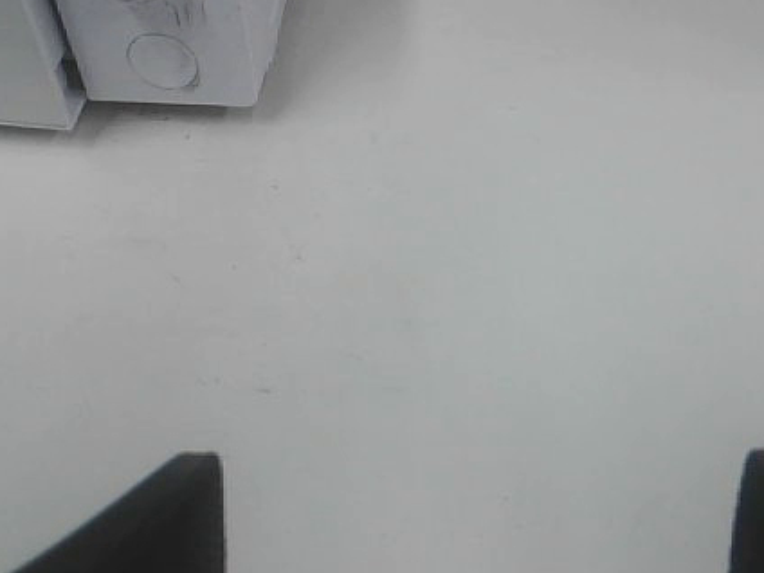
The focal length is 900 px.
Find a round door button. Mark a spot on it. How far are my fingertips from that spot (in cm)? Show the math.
Where the fingertips would meet: pixel (483, 516), depth ≈ 12.0 cm
Round door button: pixel (161, 60), depth ≈ 48.0 cm
Forward = object depth - fingertip depth = 48.0 - 12.0 = 36.0 cm
Right of the fingertips ≈ -17.0 cm
Down from the fingertips ≈ -14.9 cm
Total distance = √(forward² + right² + down²) = √(36.0² + (-17.0)² + (-14.9)²) = 42.5 cm
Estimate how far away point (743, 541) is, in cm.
11.9
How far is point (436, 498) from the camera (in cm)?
37.8
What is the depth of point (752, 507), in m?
0.115
